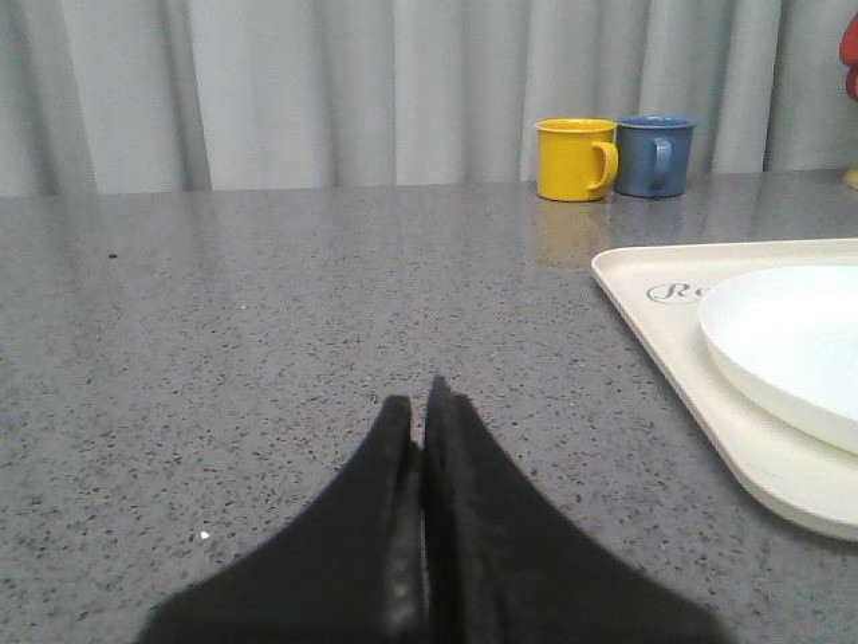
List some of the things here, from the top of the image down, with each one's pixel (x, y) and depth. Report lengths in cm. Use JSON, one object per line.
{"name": "blue mug", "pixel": [653, 150], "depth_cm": 60.7}
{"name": "yellow mug", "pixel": [578, 157], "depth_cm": 60.5}
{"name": "white plate", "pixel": [786, 338], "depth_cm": 33.8}
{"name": "beige tray", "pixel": [811, 483], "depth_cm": 23.8}

